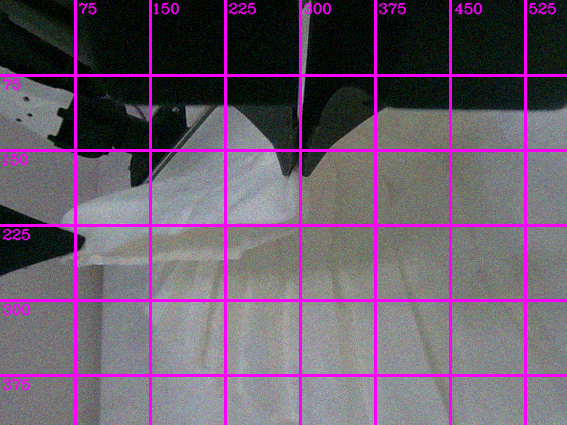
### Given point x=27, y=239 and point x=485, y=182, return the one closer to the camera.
point x=485, y=182

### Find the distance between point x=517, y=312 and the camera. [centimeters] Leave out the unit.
19.2

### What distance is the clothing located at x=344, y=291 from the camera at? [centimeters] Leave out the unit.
27.6

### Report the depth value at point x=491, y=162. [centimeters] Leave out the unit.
21.7

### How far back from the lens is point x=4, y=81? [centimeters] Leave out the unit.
43.6

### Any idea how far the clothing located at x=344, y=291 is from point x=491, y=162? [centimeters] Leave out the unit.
13.9

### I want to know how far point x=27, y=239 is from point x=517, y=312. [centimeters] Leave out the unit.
38.1

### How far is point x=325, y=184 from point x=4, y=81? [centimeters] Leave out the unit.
43.3

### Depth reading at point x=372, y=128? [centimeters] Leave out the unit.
28.6

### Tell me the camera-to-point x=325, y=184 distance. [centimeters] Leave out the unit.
31.0

